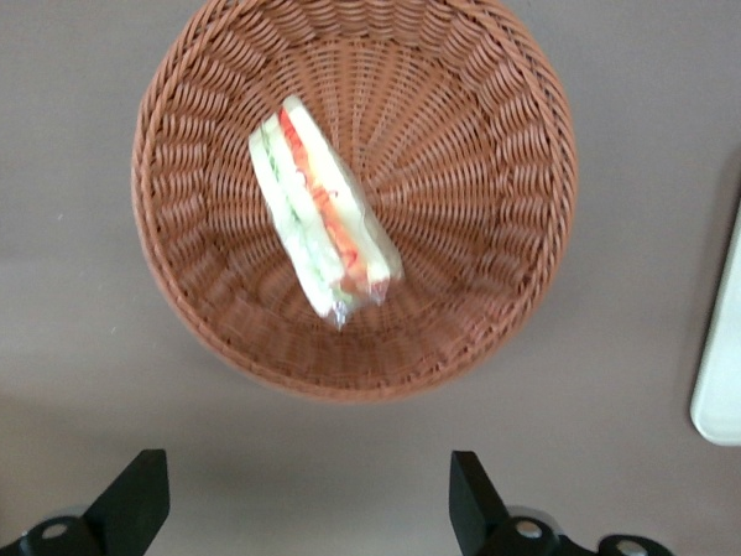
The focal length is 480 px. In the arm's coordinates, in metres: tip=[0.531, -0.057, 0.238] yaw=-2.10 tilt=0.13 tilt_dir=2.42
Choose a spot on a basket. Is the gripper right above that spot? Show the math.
Basket: at (437, 98)
Going straight down, the gripper lands at: (338, 283)
Error right in the picture ≈ 0.071 m
Error up in the picture ≈ 0.136 m
Picture right, in the arm's axes = (cos(yaw), sin(yaw)) = (cos(-2.10), sin(-2.10)) = (-0.505, -0.863)
Picture up, in the arm's axes = (-sin(yaw), cos(yaw)) = (0.863, -0.505)
Move = error right × picture right + error up × picture up = 0.071 × (-0.505, -0.863) + 0.136 × (0.863, -0.505) = (0.082, -0.130) m
Target = tip + move = (0.531, -0.057) + (0.082, -0.130) = (0.613, -0.187) m
Length of the move = √(0.082² + (-0.130)²) = 0.154 m
Lined up (within 0.02 m)? 0.154 ≥ 0.02, so no
